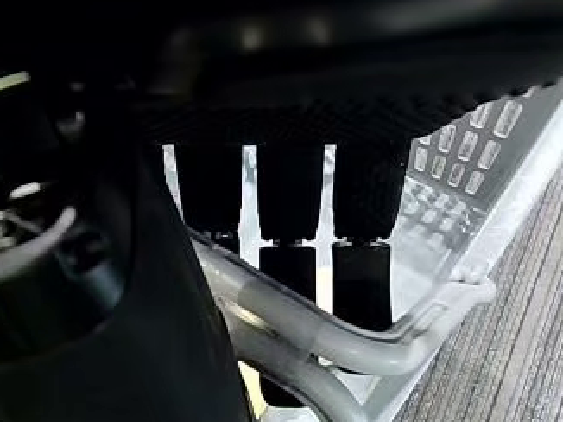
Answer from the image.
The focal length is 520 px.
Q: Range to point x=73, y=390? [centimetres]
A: 5.7 cm
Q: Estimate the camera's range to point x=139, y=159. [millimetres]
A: 63 mm
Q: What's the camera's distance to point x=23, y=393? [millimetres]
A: 56 mm
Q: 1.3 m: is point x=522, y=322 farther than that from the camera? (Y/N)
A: N
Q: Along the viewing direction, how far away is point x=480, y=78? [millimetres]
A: 67 mm
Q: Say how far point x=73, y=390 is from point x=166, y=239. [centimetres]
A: 2.1 cm
